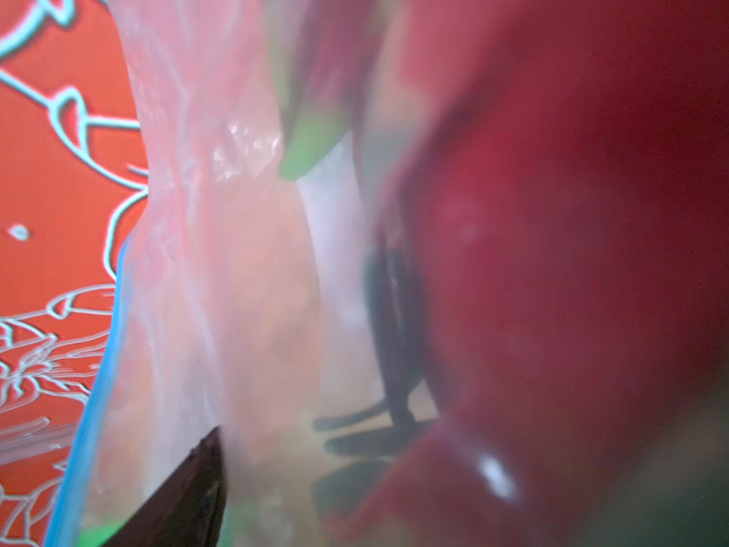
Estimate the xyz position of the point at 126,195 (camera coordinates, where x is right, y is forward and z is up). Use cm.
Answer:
(-24.4, 29.3, 7.4)

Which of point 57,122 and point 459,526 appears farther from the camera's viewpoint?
point 57,122

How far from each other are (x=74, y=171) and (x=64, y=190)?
2.5 cm

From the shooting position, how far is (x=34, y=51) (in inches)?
7.35

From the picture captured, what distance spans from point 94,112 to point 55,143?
4.4 cm

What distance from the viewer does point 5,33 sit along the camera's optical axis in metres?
0.175

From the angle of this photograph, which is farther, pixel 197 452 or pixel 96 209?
pixel 96 209

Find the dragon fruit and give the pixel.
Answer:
(599,236)

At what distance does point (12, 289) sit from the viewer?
1.055 ft

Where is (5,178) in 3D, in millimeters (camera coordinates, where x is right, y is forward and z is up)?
(-306, 235, 76)

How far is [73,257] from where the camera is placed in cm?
32.3

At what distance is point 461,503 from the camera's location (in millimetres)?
67

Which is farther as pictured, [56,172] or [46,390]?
[46,390]

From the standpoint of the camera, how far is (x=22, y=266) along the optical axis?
0.998 feet

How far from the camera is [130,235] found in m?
0.328

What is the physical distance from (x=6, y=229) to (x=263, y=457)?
37.8cm

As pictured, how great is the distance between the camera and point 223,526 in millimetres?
59

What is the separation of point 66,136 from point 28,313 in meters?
0.269
